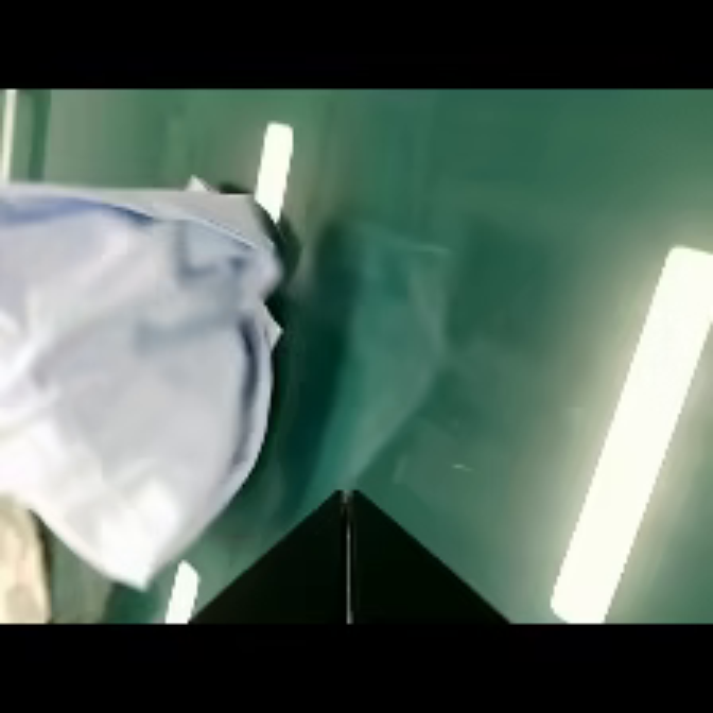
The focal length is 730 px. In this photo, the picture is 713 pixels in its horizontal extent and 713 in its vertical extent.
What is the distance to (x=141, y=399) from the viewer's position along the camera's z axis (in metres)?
0.376

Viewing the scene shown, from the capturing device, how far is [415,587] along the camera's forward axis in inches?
5.42

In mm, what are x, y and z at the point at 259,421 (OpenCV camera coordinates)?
(-26, 13, 377)

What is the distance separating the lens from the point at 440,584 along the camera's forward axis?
14.0 cm

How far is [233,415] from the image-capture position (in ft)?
1.231

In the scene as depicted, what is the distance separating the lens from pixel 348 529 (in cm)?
17.1

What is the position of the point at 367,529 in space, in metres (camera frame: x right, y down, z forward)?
(0.013, 0.031, 0.168)

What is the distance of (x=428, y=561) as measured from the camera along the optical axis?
5.90 inches

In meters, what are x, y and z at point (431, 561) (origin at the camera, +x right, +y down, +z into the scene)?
(0.025, 0.034, 0.150)

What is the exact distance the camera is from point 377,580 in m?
0.142

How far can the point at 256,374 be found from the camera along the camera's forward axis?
0.374 metres

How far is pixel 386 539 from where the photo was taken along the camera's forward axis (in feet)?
0.529
